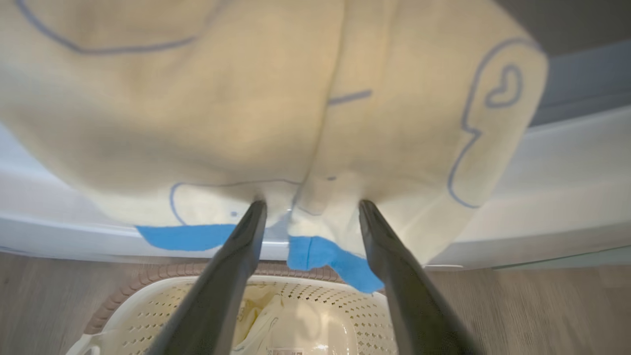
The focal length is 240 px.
Input: I'd like the distance from the camera to point <493, 305>.
Output: It's about 0.405m away.
Input: Of the two, point <81, 322> and point <463, 289>, which is closest to the camera?
Output: That's point <81, 322>.
